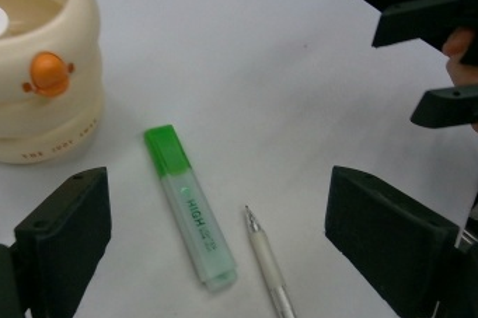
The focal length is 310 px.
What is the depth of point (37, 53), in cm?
13.4
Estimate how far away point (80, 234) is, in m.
0.077
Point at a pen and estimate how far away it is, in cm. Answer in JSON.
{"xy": [268, 264], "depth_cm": 20.5}
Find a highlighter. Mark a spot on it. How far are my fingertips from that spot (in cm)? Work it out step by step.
Where the fingertips would meet: pixel (220, 182), depth ≈ 11.4 cm
Highlighter: pixel (212, 258), depth ≈ 19.2 cm
Forward = object depth − fingertip depth = 19.2 − 11.4 = 7.8 cm
Right of the fingertips ≈ 0.1 cm
Down from the fingertips ≈ 5.3 cm
Distance = √(forward² + right² + down²) = √(7.8² + 0.1² + 5.3²) = 9.4 cm
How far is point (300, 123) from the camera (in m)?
0.283
